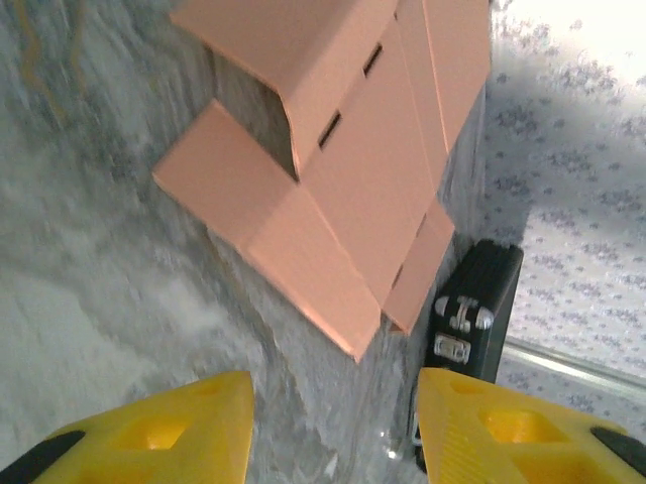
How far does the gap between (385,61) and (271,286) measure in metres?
0.12

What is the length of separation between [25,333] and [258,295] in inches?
3.73

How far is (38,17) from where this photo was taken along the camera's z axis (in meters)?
0.09

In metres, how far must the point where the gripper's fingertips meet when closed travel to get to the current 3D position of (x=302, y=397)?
0.17

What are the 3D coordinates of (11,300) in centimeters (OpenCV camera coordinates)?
(-8.2, 1.5, 10.1)

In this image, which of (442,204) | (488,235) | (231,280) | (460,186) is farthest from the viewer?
(488,235)

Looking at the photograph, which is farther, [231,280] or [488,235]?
[488,235]

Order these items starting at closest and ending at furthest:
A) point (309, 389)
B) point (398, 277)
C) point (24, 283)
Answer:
point (24, 283), point (309, 389), point (398, 277)

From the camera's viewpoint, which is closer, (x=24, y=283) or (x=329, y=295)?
(x=24, y=283)

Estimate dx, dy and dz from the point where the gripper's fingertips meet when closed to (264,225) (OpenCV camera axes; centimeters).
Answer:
(-2.6, -4.2, 6.3)

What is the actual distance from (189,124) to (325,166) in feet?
0.20

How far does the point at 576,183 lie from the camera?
0.51 m

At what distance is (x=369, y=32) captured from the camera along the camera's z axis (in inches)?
6.61

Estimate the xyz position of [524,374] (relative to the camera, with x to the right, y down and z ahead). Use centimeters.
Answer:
(46.7, 31.4, 93.5)

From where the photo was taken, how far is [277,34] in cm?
12.3

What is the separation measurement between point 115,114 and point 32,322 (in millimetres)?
62

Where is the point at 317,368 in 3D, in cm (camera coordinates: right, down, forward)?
(-0.7, 8.1, 25.4)

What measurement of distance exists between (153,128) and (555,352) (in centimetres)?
102.3

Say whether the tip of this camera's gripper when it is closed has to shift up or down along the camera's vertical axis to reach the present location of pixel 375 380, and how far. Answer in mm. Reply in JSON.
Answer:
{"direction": "down", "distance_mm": 89}

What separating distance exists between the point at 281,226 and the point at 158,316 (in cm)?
5.7

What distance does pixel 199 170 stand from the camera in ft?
0.45

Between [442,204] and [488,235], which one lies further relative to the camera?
[488,235]

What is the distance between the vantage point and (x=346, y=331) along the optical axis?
9.71 inches

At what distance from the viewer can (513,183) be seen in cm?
55.8

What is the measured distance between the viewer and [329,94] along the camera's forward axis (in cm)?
15.5

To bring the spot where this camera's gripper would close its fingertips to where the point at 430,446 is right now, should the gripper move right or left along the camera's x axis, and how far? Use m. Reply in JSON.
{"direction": "right", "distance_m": 0.020}

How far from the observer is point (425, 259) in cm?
31.1
